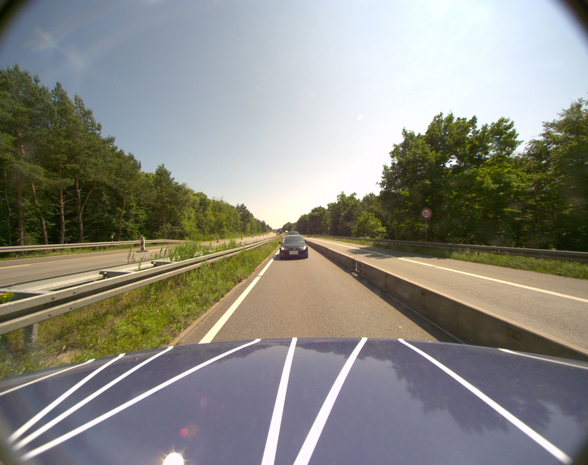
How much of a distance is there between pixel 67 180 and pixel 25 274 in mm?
15172

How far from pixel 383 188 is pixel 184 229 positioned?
34685 mm

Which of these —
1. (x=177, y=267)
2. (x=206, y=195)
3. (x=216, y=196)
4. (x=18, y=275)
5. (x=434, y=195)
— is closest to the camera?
(x=177, y=267)

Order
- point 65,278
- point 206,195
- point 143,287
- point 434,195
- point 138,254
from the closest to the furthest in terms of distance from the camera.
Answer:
point 143,287
point 65,278
point 434,195
point 138,254
point 206,195

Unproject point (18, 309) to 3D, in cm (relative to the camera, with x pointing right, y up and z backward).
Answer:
(-314, -85, -235)

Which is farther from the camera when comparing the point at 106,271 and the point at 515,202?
the point at 515,202

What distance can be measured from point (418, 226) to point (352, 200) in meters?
48.2

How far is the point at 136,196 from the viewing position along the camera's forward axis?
84.8ft

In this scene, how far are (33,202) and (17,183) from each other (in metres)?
4.05

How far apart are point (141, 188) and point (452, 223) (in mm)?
32250

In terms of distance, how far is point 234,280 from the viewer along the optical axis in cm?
656

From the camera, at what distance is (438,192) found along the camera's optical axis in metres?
14.3

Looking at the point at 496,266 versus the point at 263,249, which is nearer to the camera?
the point at 496,266

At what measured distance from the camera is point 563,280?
6.40 m

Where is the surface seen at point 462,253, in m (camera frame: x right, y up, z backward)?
(8.95, -0.98, -11.06)

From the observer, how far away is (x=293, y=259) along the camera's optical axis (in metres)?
13.4

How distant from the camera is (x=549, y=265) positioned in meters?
7.62

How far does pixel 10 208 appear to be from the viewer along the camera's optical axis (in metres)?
18.7

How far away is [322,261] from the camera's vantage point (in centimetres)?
1198

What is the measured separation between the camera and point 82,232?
22275 millimetres

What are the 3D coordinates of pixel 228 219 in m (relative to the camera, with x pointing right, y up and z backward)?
(-25.37, 5.75, -78.79)

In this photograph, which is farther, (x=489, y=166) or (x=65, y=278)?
(x=489, y=166)

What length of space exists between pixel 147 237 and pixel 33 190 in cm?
1361
